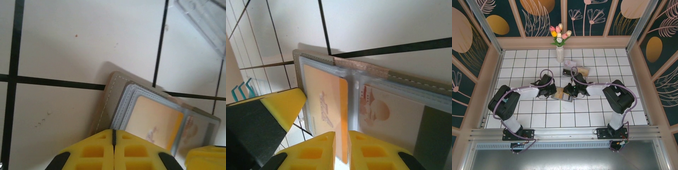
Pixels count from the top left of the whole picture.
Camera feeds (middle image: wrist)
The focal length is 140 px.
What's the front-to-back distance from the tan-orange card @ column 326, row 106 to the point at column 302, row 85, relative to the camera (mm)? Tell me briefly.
28 mm farther.
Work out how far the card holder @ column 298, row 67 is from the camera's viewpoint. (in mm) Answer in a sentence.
The depth is 148 mm.
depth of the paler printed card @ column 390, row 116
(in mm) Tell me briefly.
84 mm from the camera.
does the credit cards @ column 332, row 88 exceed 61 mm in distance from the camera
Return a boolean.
true
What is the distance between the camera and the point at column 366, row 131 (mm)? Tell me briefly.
Somewhere near 100 mm.
